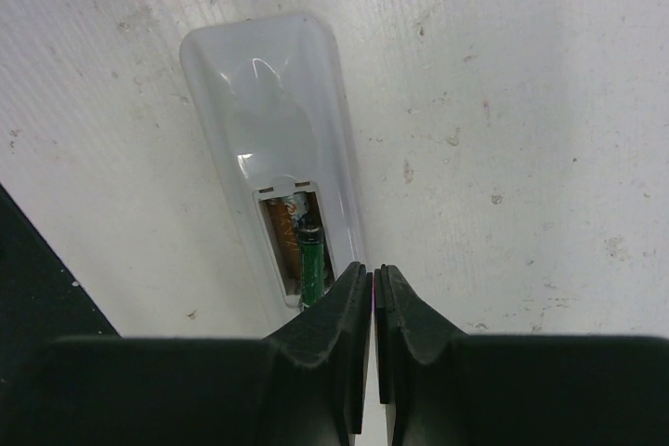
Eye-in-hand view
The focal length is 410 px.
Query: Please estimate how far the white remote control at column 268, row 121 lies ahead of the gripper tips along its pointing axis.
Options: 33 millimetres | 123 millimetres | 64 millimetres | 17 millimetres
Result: 33 millimetres
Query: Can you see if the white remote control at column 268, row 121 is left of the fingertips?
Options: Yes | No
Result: Yes
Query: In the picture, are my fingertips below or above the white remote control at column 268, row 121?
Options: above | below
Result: below
